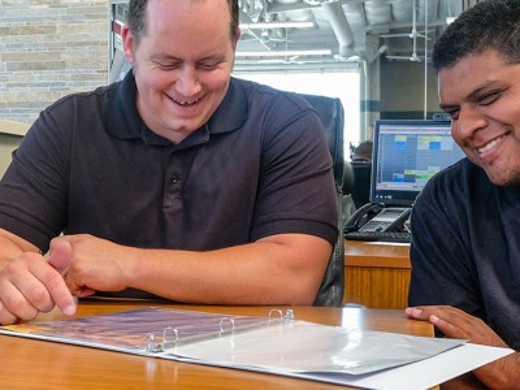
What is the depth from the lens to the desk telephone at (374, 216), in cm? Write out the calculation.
Opposite edges: (349, 220), (407, 220)
True size across the view: about 19.7 cm
Size in pixels = 407 - 349 = 58 px
Focal length: about 1010 px
Depth = focal length * true size / size in pixels = 1010 * 19.7 / 58 = 343.1 cm
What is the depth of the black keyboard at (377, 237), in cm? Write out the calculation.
Opposite edges: (344, 236), (411, 237)
True size across the view: about 21.1 cm
Size in pixels = sqrt((411 - 344)^2 + (237 - 236)^2) = 67 px
Depth = focal length * true size / size in pixels = 1010 * 21.1 / 67 = 318.1 cm
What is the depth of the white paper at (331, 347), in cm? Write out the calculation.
Opposite edges: (172, 347), (440, 354)
True size across the view: about 23.3 cm
Size in pixels = sqrt((440 - 172)^2 + (354 - 347)^2) = 268 px
Depth = focal length * true size / size in pixels = 1010 * 23.3 / 268 = 87.8 cm
